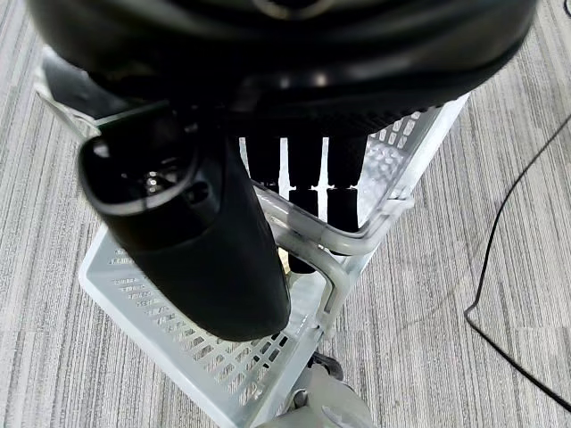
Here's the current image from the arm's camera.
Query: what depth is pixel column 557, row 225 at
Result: Around 64.2 centimetres
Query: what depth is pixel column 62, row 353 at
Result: Around 58.5 centimetres
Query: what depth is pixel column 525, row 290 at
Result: Around 60.7 centimetres
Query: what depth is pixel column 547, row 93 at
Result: Around 73.0 centimetres
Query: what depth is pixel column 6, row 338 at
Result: Around 59.2 centimetres
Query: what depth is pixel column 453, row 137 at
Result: Around 69.8 centimetres
